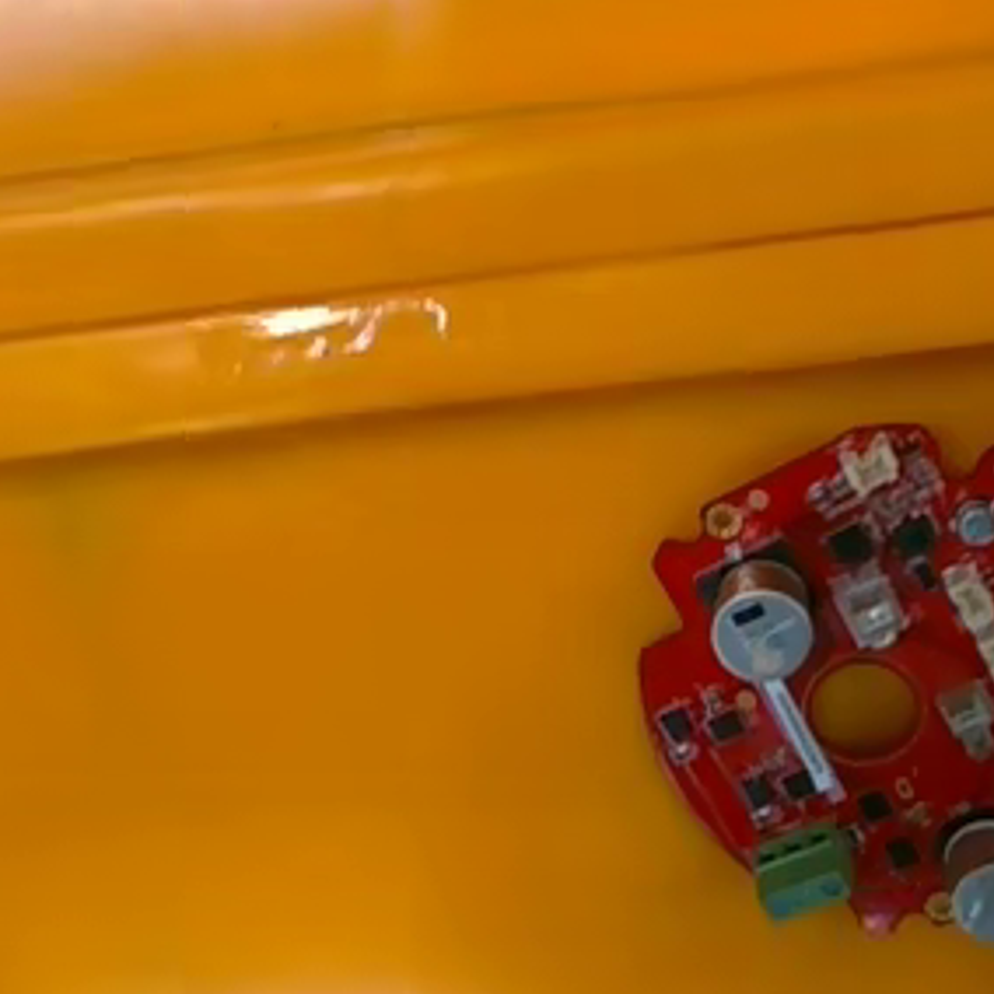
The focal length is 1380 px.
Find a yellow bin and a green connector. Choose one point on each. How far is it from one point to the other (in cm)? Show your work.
Yellow bin: at (264, 124), depth ≈ 22.2 cm
Green connector: at (803, 873), depth ≈ 23.8 cm
Offset in the image plane ≈ 15.4 cm
Depth offset = 23.8 - 22.2 = 1.6 cm
Straight-line distance = sqrt(offset in the image plane^2 + depth offset^2) = sqrt(15.4^2 + 1.6^2) = 15.5 cm
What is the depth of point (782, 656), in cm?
22.0
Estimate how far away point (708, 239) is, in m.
0.16
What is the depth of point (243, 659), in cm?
24.7
